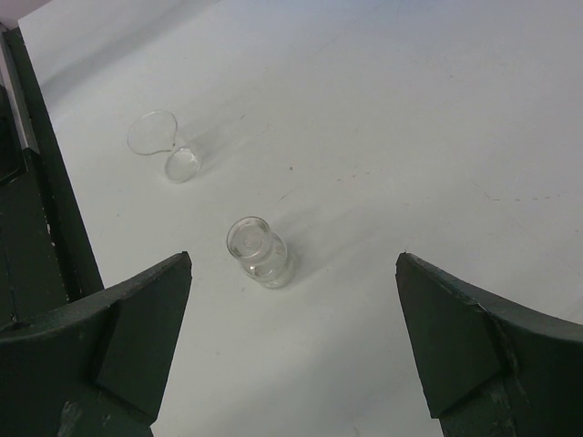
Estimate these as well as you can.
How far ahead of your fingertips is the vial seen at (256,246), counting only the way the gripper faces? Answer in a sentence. The remaining forward travel before the fingers are even with the vial seen at (256,246) is 8 cm.
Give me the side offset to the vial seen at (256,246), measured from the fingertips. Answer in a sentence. Lining my fingers up with the vial seen at (256,246) takes a sideways move of 3 cm to the left.
